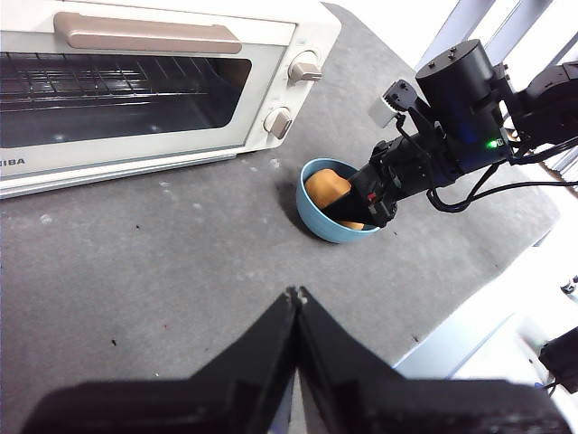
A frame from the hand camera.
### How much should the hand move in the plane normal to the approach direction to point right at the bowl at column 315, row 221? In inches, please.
0.9 inches to the right, then 4.0 inches down

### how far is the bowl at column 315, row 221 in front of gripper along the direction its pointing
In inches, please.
13.5 inches

